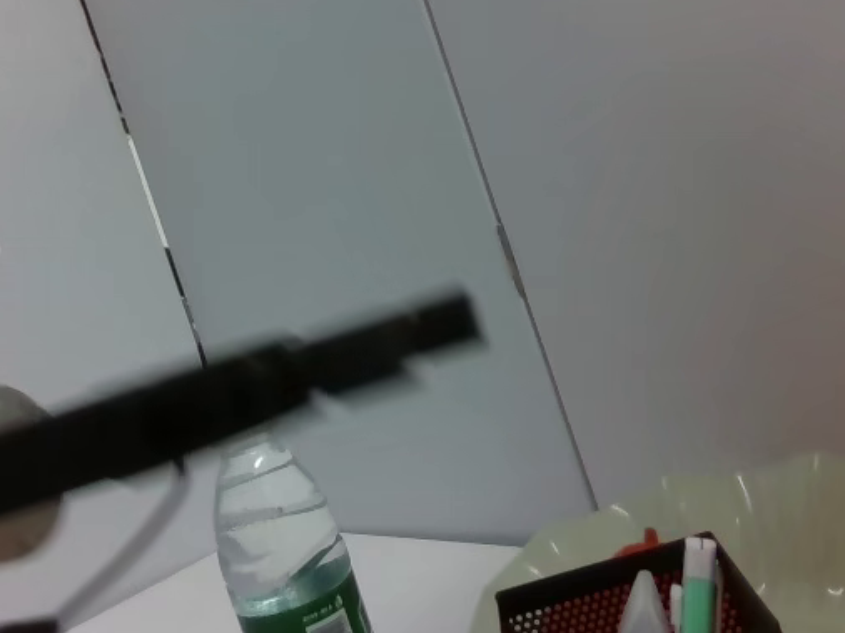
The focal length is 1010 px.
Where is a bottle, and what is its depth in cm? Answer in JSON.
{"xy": [278, 543], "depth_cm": 46.8}
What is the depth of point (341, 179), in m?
0.725
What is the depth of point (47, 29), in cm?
91.0
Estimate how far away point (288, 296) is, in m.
0.817
